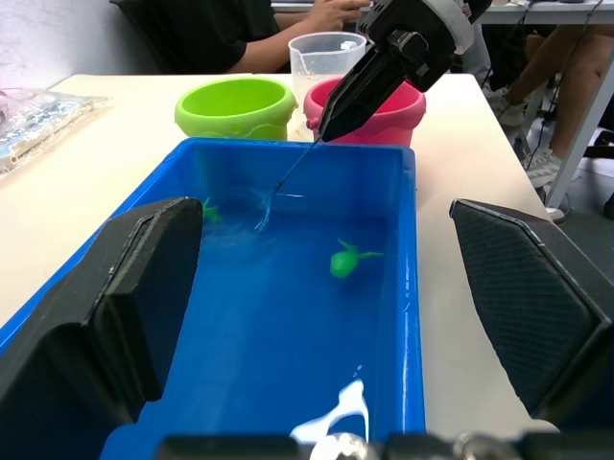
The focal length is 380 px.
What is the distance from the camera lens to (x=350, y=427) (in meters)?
0.20

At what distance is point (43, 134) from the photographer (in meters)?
0.52

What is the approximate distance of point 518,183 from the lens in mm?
380

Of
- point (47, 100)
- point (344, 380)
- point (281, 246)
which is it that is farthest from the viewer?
point (47, 100)

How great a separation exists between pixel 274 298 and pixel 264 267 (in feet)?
0.11

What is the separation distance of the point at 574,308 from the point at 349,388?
17.2 cm

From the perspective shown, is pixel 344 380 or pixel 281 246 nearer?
pixel 344 380

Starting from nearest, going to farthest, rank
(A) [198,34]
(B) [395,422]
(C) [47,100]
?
(B) [395,422], (C) [47,100], (A) [198,34]

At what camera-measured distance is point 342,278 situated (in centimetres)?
27.3

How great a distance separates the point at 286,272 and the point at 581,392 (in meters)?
0.23

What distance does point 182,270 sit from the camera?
8.0 centimetres

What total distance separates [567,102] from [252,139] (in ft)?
4.32

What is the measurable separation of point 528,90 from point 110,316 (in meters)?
1.78

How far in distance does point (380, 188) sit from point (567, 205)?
153.2 cm

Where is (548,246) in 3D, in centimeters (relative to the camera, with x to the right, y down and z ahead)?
(4.3, 0.3, 6.6)

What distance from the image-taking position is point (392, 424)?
0.452 ft

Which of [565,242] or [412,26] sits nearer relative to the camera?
[565,242]

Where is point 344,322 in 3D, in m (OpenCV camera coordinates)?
(0.026, 0.060, 0.244)

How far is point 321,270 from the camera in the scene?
0.924 feet

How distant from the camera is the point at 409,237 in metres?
0.21

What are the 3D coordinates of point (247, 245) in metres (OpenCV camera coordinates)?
(-0.047, 0.013, 0.315)

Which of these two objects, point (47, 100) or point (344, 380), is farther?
point (47, 100)

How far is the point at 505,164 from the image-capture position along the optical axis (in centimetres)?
40.8
